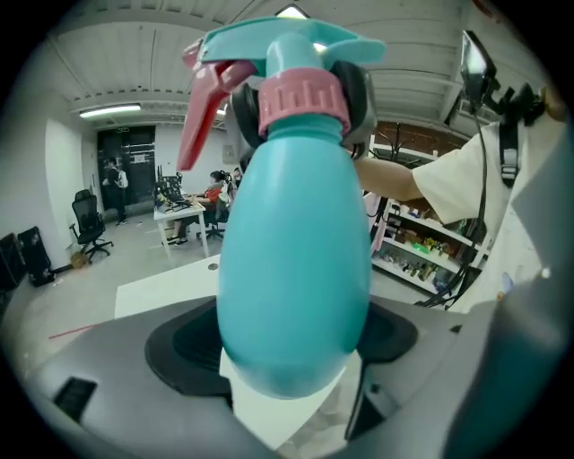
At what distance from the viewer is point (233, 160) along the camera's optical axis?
4.564 m

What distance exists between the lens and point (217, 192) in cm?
193.1

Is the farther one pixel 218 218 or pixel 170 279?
pixel 218 218

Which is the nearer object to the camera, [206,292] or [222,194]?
[206,292]

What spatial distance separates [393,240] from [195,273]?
2342mm

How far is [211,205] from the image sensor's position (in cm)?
191.9

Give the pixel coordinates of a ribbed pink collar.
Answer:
(302, 99)

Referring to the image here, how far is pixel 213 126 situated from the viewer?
11.197ft

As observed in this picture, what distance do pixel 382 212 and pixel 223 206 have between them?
206.2 cm

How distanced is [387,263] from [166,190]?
10.819ft

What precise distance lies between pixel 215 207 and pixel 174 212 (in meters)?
0.704

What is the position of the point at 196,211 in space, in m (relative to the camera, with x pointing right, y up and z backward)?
(-1.067, 0.226, -1.446)

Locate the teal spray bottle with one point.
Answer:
(291, 259)

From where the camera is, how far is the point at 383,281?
70.91 inches

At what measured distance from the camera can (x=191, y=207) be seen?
1503 millimetres

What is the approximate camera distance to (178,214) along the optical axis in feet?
4.242

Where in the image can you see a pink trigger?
[203,112]

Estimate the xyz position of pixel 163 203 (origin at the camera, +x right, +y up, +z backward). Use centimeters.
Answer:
(-153.6, 33.9, -134.5)

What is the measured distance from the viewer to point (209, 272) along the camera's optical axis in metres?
0.609
